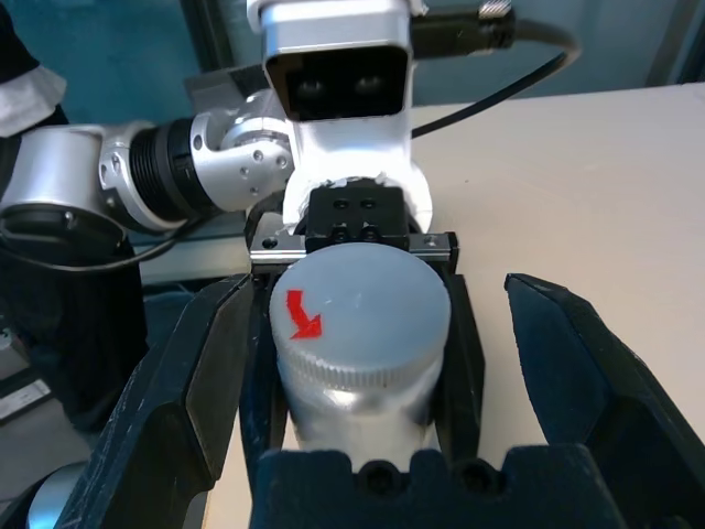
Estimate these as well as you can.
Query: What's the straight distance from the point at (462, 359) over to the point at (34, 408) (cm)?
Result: Approx. 131.2 cm.
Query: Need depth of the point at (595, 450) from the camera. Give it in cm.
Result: Approx. 7.9 cm.
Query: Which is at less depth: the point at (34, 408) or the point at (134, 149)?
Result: The point at (134, 149).
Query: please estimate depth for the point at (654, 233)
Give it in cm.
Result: Approx. 38.2 cm.
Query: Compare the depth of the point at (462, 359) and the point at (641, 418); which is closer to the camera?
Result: The point at (641, 418).
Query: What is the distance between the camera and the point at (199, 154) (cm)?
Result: Approx. 22.3 cm.
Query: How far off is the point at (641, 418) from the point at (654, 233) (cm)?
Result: Approx. 38.8 cm.
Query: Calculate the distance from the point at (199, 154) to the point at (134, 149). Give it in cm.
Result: Approx. 4.3 cm.
